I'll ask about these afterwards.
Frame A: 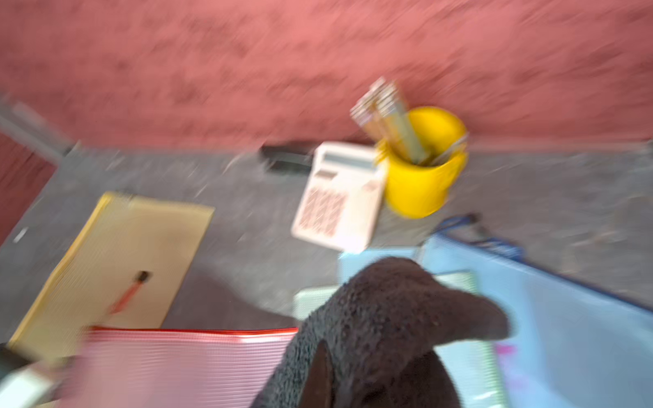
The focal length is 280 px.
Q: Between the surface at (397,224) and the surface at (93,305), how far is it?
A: roughly 50.6 cm
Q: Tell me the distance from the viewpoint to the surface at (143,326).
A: 43.7 cm, roughly.
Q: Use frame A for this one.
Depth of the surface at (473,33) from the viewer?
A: Somewhere near 31.7 cm.
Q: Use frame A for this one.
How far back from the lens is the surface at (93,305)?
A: Looks like 47.8 cm.
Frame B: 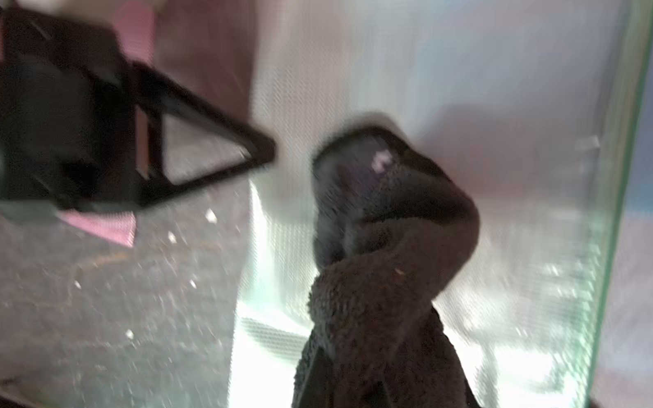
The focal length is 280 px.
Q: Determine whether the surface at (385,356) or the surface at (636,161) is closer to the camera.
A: The surface at (385,356) is closer to the camera.
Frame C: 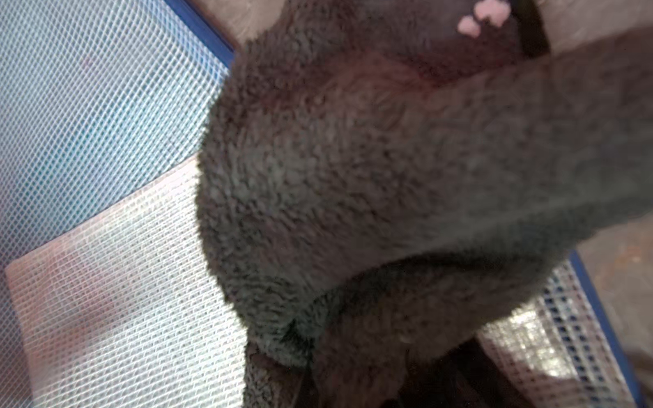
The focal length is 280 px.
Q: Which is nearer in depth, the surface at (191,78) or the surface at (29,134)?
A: The surface at (191,78) sits closer.
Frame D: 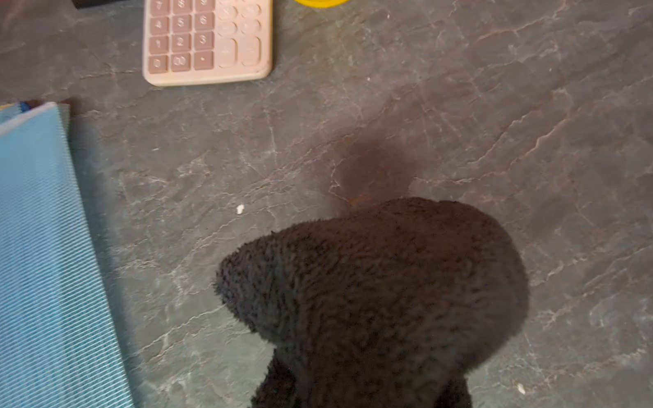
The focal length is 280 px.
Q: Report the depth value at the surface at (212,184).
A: Close to 24.5 cm.
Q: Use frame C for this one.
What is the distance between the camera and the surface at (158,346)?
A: 13.1 cm.
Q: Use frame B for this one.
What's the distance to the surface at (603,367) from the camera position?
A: It's 15.1 cm away.
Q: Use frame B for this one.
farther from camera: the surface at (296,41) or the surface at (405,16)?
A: The surface at (296,41) is farther.
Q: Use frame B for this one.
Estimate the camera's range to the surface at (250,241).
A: Around 23.2 cm.
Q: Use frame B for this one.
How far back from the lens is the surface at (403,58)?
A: Around 17.3 cm.
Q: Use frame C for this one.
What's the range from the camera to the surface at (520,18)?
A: It's about 8.1 cm away.
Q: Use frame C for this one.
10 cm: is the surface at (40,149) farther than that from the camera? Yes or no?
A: Yes.
